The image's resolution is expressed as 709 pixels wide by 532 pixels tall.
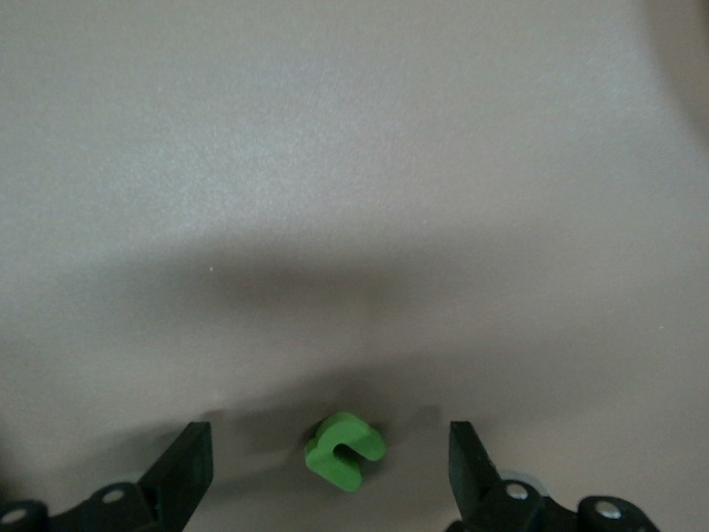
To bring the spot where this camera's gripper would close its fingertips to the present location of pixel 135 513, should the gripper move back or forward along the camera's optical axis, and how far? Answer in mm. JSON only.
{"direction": "back", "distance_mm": 67}

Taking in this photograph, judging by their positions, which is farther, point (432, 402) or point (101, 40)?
point (432, 402)

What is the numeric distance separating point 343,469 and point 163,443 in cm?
6.5

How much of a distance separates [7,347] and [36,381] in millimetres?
14

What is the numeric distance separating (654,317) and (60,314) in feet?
0.740

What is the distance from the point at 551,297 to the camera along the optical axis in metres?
0.169

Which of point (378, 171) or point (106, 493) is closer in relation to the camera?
point (106, 493)

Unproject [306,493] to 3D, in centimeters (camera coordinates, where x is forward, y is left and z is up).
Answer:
(16.1, 1.9, -8.4)

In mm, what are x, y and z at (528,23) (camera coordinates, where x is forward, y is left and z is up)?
(157, -63, 91)

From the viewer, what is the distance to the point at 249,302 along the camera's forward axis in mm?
151

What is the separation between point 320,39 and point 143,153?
2.79 inches

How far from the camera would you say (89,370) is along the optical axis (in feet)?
0.473

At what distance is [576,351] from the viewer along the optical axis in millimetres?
173

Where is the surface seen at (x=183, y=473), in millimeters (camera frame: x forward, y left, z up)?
(127, 52, -61)

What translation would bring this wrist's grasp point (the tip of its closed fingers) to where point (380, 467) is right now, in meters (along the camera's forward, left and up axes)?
(0.000, -0.019, -0.013)

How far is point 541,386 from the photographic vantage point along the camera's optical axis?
0.565 feet

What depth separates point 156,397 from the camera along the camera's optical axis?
0.149m

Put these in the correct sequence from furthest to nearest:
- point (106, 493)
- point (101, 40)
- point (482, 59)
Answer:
1. point (482, 59)
2. point (101, 40)
3. point (106, 493)

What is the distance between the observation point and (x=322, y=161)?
0.491ft

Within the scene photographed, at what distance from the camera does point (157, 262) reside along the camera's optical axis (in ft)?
0.474

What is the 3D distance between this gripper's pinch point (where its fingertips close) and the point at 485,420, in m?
0.061

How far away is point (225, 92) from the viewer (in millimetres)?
143

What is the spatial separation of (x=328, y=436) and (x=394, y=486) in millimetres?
37

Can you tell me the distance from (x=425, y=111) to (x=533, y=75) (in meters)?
0.044

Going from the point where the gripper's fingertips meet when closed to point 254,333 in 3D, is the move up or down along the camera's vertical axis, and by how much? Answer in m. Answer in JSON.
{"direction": "up", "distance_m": 0.040}

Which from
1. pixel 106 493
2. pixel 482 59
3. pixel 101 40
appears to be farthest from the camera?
pixel 482 59

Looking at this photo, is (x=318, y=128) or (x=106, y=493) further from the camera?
(x=318, y=128)
